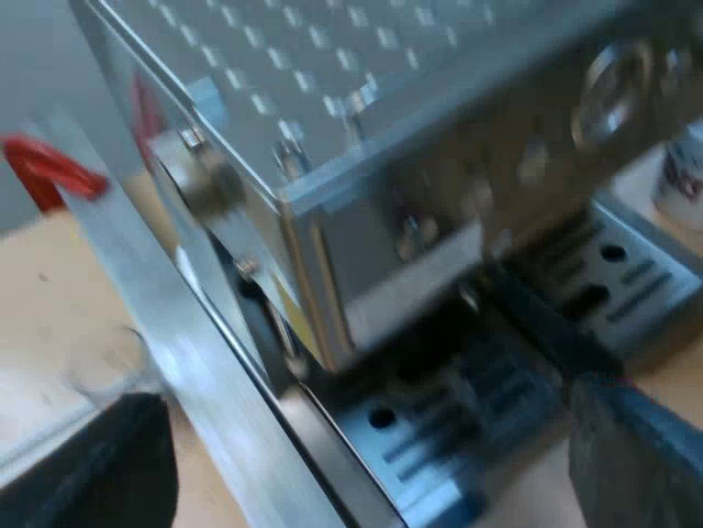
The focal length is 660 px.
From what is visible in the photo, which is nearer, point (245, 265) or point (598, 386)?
point (598, 386)

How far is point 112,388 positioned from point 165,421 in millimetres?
337

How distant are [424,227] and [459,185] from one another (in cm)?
2.0

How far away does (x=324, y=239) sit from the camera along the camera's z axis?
0.220m

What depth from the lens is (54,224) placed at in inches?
26.31

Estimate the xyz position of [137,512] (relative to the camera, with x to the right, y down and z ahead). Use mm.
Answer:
(-33, 34, 100)

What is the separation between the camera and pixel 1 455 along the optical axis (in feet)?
1.626

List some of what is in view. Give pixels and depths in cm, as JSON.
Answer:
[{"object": "dark handle", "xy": [538, 325], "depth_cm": 31.3}, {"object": "drip tray", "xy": [461, 407], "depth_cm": 44.7}, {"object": "espresso machine", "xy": [363, 132], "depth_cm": 21.4}]

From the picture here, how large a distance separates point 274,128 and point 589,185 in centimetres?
16.0

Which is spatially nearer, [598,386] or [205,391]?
[598,386]

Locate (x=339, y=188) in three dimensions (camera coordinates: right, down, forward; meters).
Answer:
(-0.006, -0.029, 0.211)

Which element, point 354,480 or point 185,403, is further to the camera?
point 185,403

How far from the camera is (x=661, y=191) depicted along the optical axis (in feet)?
1.943

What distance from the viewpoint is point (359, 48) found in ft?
0.783

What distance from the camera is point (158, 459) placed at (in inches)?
4.26

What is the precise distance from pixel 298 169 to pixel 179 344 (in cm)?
33.3

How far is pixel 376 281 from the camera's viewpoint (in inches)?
9.97

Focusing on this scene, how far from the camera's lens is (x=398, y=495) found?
41.7cm
